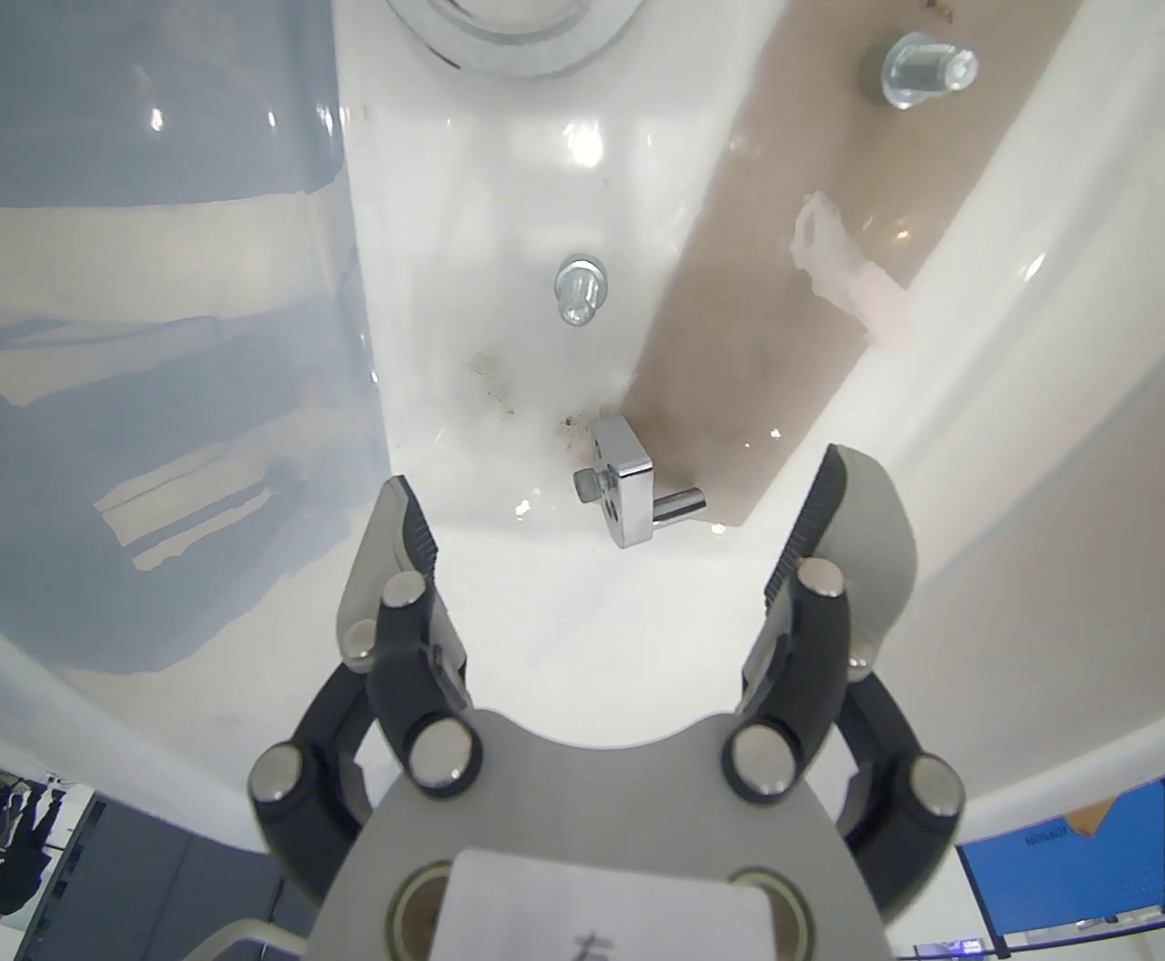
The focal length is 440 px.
The distance of the silver flanged bolt at (x=578, y=288) from the translucent white plastic clip at (x=846, y=275) is about 0.068 meters.
The width across the silver flanged bolt works out to 0.013 meters.
The image puts the silver flanged bolt at a depth of 0.109 meters.
